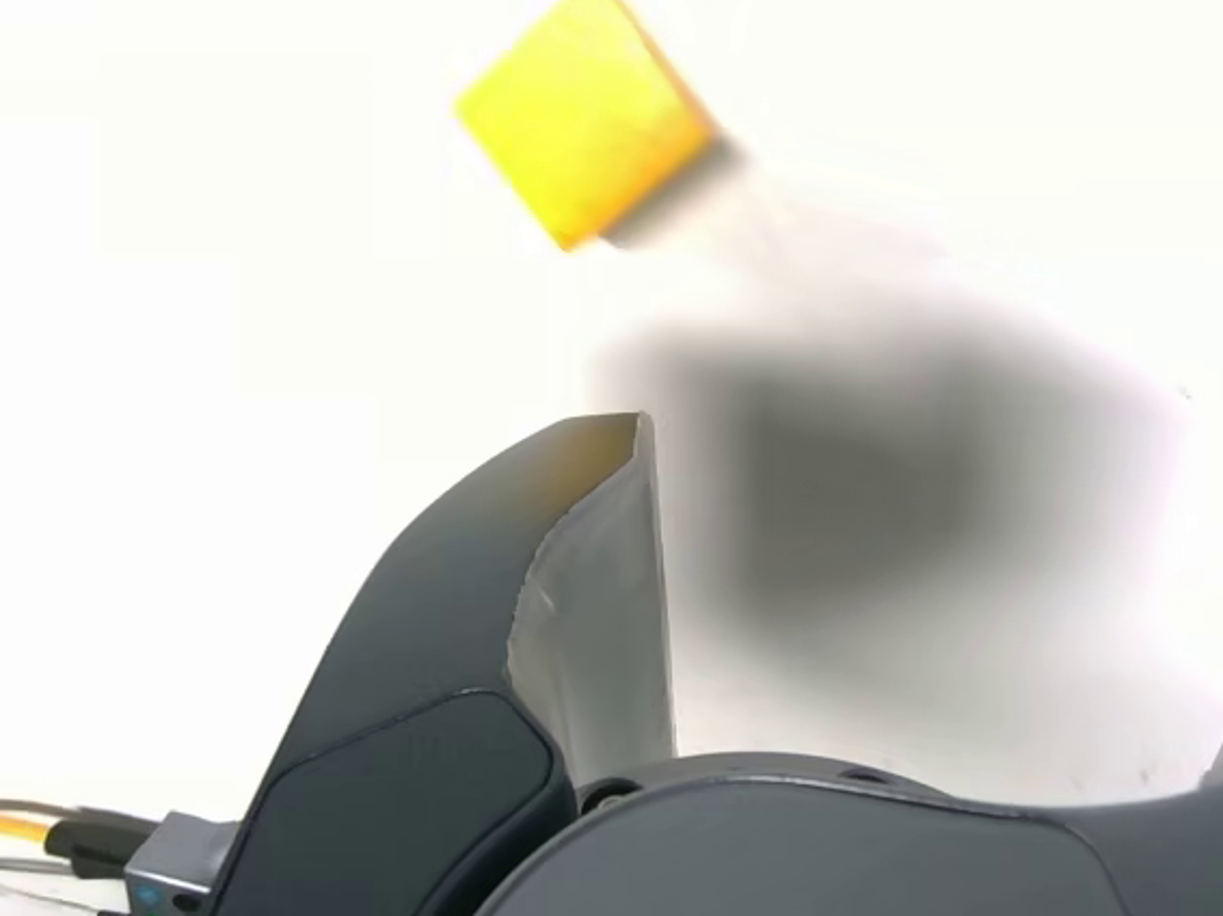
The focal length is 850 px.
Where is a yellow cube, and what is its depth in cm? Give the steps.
Position in the image: (586, 115)
Edges: (523, 40), (645, 193)
Size in the image = sqrt((645 - 523)^2 + (193 - 40)^2) = 196 px
Real size ≈ 3.8 cm
Distance = focal length * real size / size in the image = 850 * 3.8 / 196 = 16.5 cm
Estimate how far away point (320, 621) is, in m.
0.29
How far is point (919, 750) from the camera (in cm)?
28.3
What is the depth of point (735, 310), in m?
0.23
